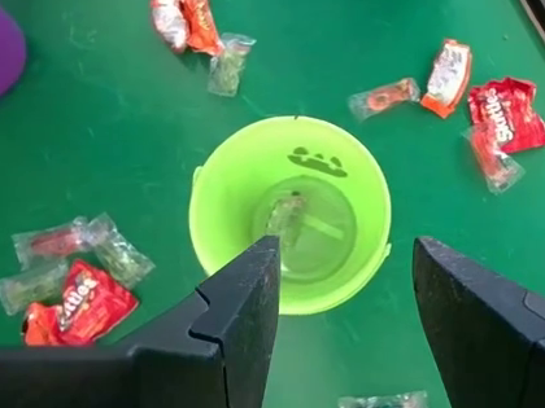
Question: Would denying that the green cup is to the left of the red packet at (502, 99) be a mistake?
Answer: yes

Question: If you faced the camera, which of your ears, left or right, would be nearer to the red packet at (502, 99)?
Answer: left

